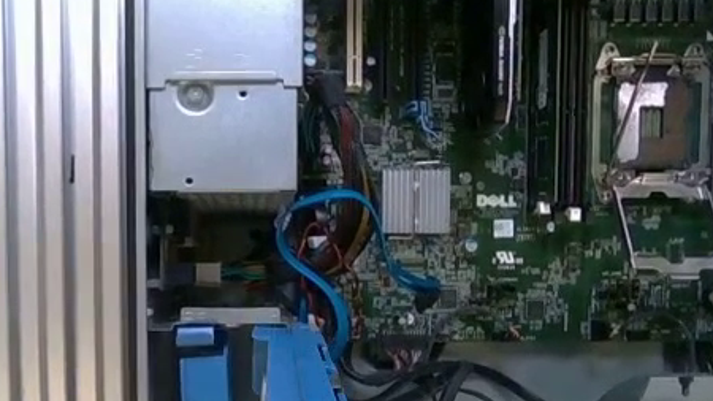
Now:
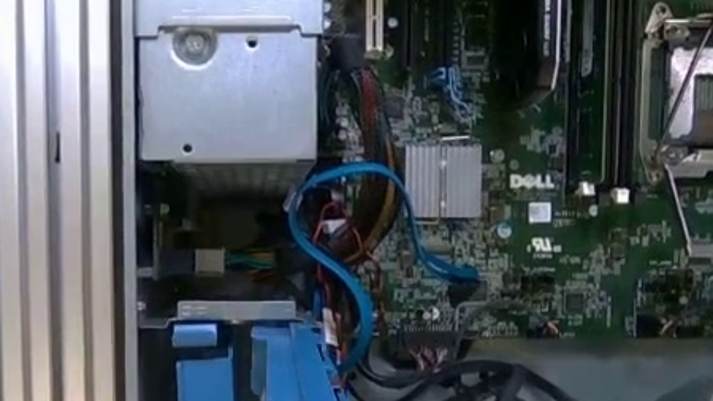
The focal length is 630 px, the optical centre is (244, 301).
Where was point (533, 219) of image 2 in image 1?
[497, 234]
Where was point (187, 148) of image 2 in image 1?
[189, 180]
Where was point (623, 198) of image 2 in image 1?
[576, 217]
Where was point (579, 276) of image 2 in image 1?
[539, 285]
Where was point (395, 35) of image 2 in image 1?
[373, 72]
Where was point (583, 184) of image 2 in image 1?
[540, 204]
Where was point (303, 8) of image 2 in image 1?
[286, 65]
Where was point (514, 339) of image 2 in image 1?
[481, 342]
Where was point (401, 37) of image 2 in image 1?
[378, 73]
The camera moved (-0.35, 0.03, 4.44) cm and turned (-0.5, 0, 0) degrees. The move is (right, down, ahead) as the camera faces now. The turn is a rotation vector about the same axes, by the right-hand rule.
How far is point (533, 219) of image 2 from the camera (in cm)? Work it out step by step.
Match in image 1: (497, 234)
Lens distortion: small
Corrected for the turn = (497, 234) rotated by (0.5, 0, 0) degrees = (497, 228)
Parallax in x = 497 − 533 = -36 px
Pixels from centre = 497 − 244 = 253 px
Depth = (focal length × move right − pixels from centre × move ahead) ÷ parallax = (630 × (-0.35) − 253 × 4.44) ÷ (-36) = (-220.5 − 1123.32) ÷ (-36) = -1343.82 ÷ (-36) = 37.3 cm
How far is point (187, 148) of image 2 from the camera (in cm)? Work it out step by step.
Match in image 1: (189, 180)
Lens distortion: small
Corrected for the turn = (189, 180) rotated by (0.5, 0, 0) degrees = (189, 174)
Parallax in y = 174 − 148 = 26 px
Pixels from centre = 174 − 301 = -127 px
Depth = (focal length × move down − pixels from centre × move ahead) ÷ parallax = (630 × 0.03 − (-127) × 4.44) ÷ 26 = (18.9 − (-563.88)) ÷ 26 = 582.78 ÷ 26 = 22.4 cm
